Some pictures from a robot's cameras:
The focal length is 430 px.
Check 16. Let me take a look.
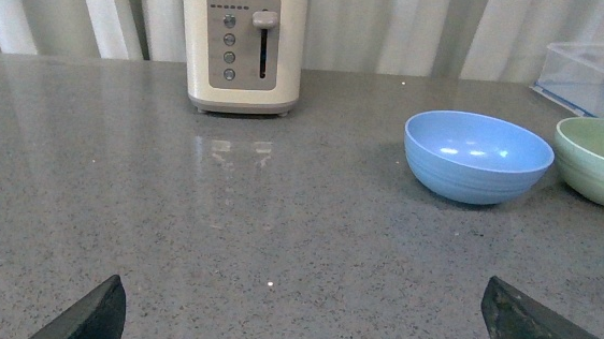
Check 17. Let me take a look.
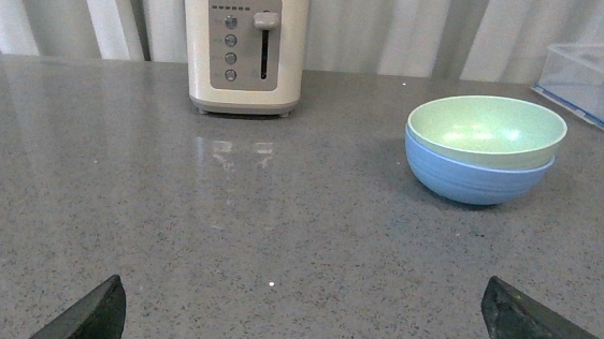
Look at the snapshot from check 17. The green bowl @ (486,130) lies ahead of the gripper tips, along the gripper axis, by 35.9 centimeters.
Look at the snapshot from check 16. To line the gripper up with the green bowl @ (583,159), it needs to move 29.8 centimeters right.
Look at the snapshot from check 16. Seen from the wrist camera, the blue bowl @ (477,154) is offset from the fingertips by 22.8 centimeters right.
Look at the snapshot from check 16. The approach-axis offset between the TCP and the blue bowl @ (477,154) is 34.9 centimeters.
